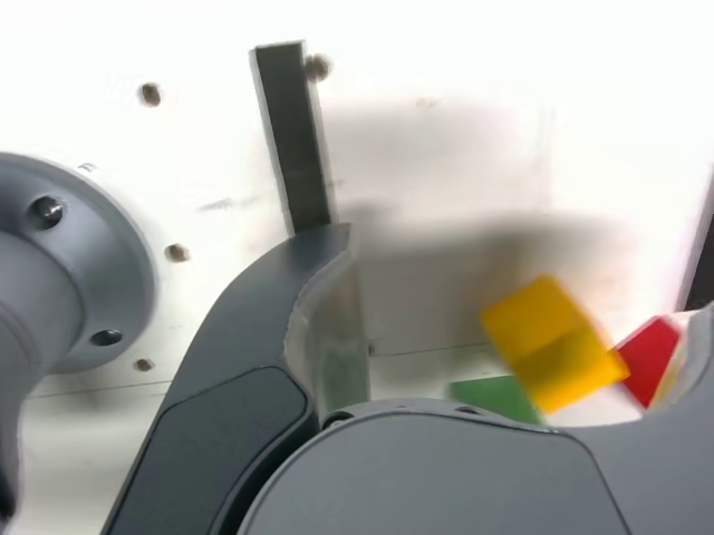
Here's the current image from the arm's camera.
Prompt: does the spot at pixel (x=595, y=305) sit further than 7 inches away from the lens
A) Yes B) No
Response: A

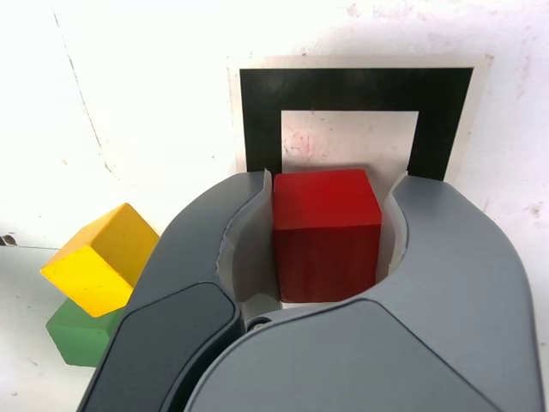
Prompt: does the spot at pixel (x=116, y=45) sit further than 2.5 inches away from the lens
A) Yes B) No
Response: A

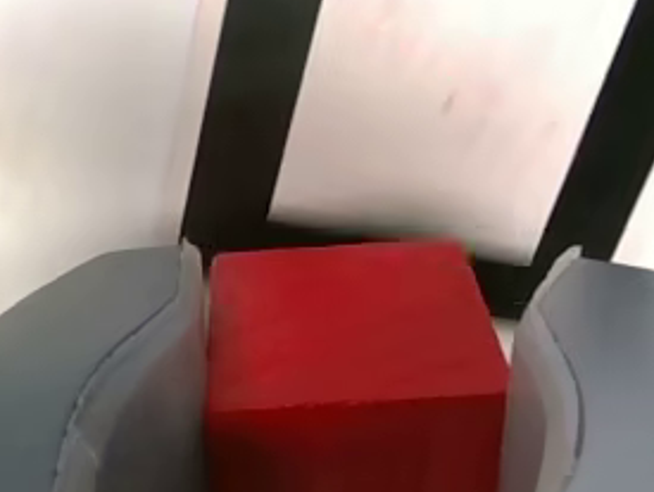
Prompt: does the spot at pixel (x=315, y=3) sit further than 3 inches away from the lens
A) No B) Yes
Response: B

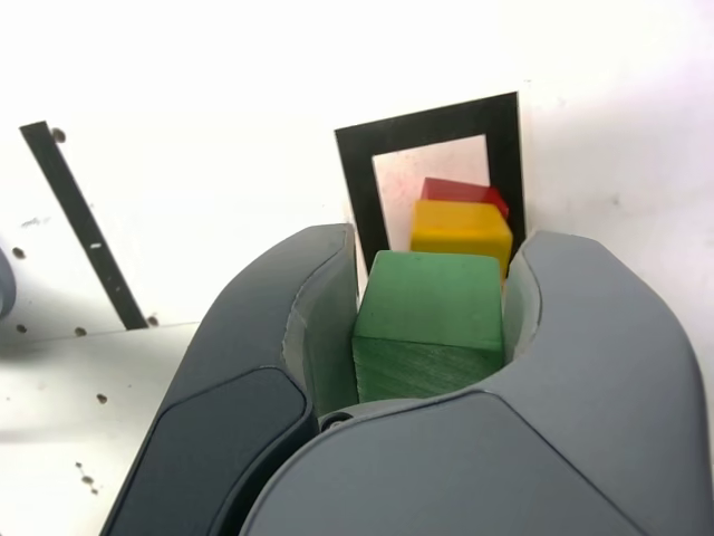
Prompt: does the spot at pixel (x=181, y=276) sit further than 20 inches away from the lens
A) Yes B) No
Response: B

